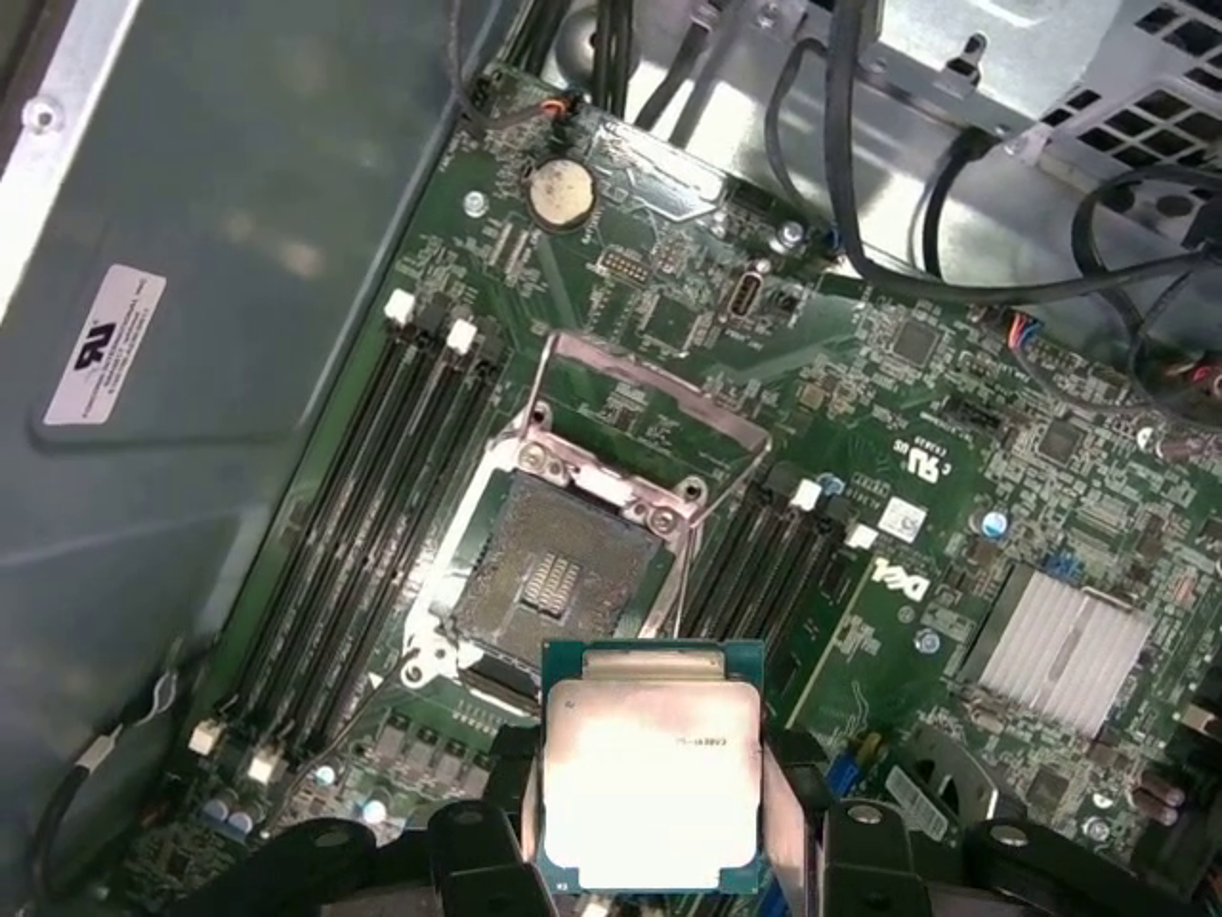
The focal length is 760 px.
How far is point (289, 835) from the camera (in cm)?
10.1
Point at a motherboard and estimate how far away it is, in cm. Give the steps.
Position in the image: (621, 411)
Edges: (296, 473), (1137, 847)
Span in pixels = √((1137 - 296)² + (847 - 473)²) = 920 px
Physical span ≈ 31.3 cm
Distance = focal length · physical span / span in pixels = 760 · 31.3 / 920 = 25.9 cm
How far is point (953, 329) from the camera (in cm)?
24.6
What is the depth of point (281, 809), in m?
0.254
